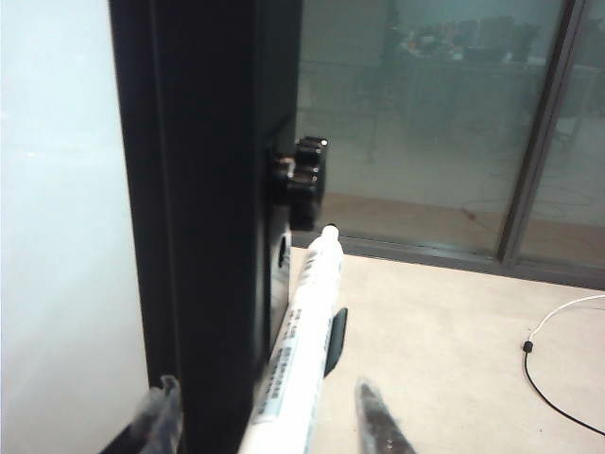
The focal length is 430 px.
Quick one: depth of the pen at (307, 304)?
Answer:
12.4 centimeters.
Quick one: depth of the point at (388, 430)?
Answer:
8.2 centimeters.
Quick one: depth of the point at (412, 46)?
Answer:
147.7 centimeters.
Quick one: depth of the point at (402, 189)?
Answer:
170.4 centimeters.
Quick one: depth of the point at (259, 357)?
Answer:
10.5 centimeters.
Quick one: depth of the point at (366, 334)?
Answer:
139.9 centimeters.
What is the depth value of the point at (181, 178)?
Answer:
8.7 centimeters.
